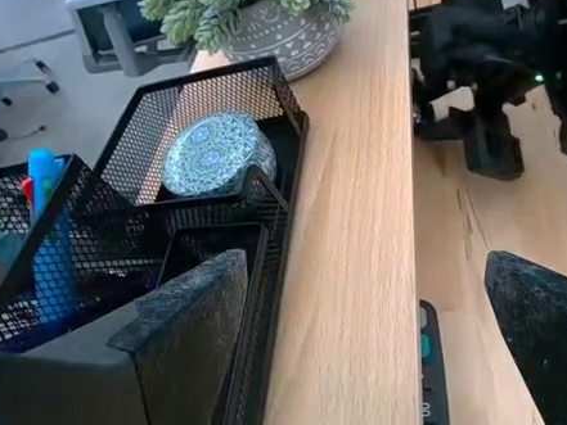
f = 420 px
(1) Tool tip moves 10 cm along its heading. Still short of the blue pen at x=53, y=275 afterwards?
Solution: no
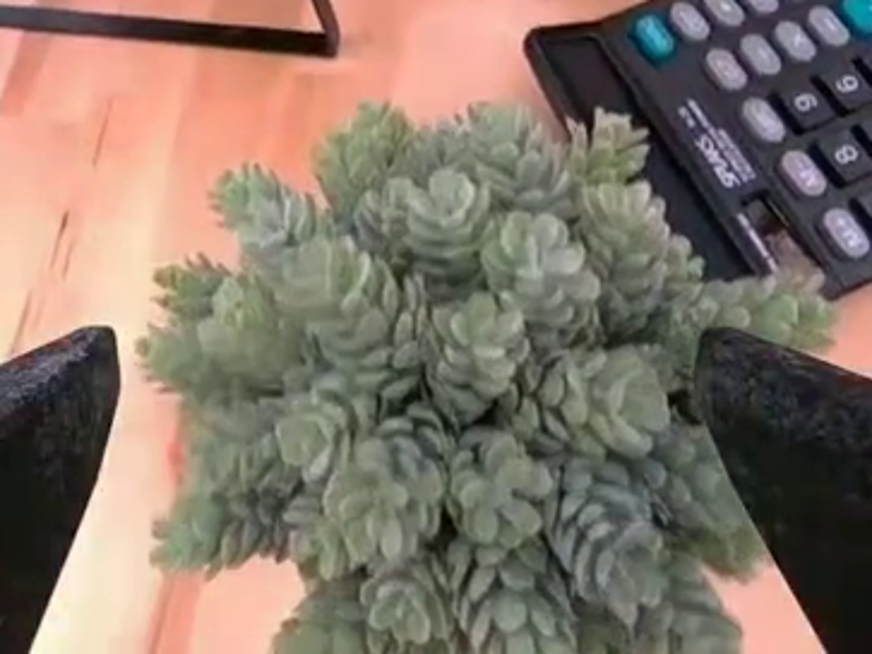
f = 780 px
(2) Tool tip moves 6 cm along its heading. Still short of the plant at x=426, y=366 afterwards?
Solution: no
